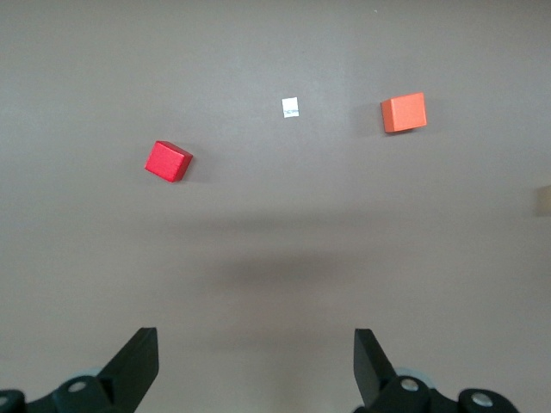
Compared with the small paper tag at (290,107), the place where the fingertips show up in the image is lower.
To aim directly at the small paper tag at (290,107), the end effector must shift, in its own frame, up.
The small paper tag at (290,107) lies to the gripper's right.
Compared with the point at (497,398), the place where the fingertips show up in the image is higher.
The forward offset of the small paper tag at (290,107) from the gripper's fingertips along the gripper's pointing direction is 39.3 cm.
